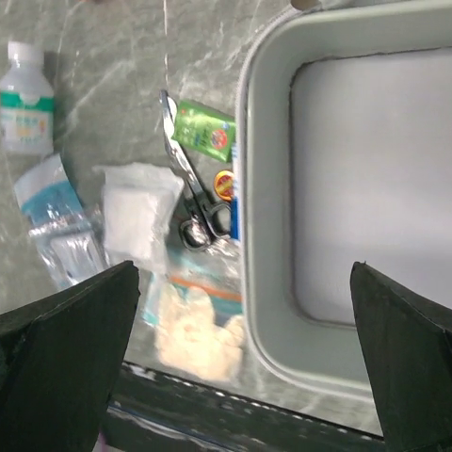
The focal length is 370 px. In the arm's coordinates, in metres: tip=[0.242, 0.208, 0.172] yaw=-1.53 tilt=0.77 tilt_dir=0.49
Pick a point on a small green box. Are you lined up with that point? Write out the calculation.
Small green box: at (204, 129)
Where the gripper would land if lowered vertically: (331, 210)
Offset right in the image ≈ -0.102 m
Offset up in the image ≈ 0.063 m
Image right, in the arm's axes = (cos(yaw), sin(yaw)) = (cos(-1.53), sin(-1.53)) = (0.041, -0.999)
Image up, in the arm's axes = (-sin(yaw), cos(yaw)) = (0.999, 0.041)
Move = offset right × image right + offset up × image up = -0.102 × (0.041, -0.999) + 0.063 × (0.999, 0.041) = (0.059, 0.104) m
Goal = tip + move = (0.242, 0.208) + (0.059, 0.104) = (0.301, 0.312) m
Distance to move = √(0.059² + 0.104²) = 0.120 m
Lined up (within 0.02 m)? 0.120 ≥ 0.02, so no
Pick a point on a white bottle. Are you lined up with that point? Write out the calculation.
White bottle: at (26, 91)
Where the gripper would land if lowered vertically: (331, 210)
Offset right in the image ≈ -0.275 m
Offset up in the image ≈ 0.101 m
Image right, in the arm's axes = (cos(yaw), sin(yaw)) = (cos(-1.53), sin(-1.53)) = (0.041, -0.999)
Image up, in the arm's axes = (-sin(yaw), cos(yaw)) = (0.999, 0.041)
Move = offset right × image right + offset up × image up = -0.275 × (0.041, -0.999) + 0.101 × (0.999, 0.041) = (0.090, 0.279) m
Goal = tip + move = (0.242, 0.208) + (0.090, 0.279) = (0.332, 0.487) m
Distance to move = √(0.090² + 0.279²) = 0.293 m
Lined up (within 0.02 m)? 0.293 ≥ 0.02, so no
